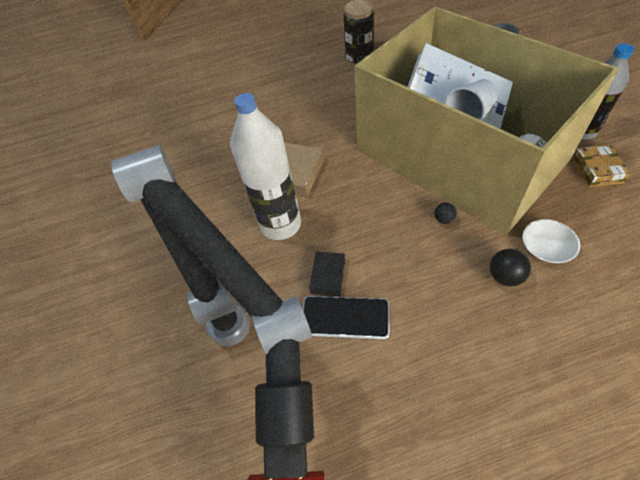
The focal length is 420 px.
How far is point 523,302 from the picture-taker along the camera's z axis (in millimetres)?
738

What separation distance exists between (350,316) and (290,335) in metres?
0.251

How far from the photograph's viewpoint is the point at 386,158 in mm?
930

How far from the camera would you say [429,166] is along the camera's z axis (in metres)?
0.845

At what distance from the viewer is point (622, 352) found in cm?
67.5

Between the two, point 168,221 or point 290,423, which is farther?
point 168,221

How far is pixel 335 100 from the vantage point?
110.2 cm

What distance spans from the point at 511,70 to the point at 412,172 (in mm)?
285

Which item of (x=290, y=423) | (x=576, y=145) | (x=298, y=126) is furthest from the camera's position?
(x=298, y=126)

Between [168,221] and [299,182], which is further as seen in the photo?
[299,182]

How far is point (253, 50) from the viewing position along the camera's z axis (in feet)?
4.184

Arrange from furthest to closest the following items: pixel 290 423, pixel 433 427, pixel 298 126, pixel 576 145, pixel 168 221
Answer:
pixel 298 126, pixel 576 145, pixel 433 427, pixel 168 221, pixel 290 423

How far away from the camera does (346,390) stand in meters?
0.684

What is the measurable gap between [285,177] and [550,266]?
0.510m

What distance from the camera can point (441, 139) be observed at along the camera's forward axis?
2.540 feet

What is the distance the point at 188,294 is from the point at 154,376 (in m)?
0.182

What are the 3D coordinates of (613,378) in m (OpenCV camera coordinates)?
(0.454, 0.215, 0.654)

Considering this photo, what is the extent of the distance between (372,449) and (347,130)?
704 mm

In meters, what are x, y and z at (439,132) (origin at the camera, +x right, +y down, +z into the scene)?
(0.217, -0.195, 0.765)

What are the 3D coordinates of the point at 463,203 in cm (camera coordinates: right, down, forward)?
(28.8, -7.3, 84.6)

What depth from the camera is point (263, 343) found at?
50.8 centimetres

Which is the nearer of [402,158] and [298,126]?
[402,158]

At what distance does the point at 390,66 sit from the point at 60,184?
32.39 inches
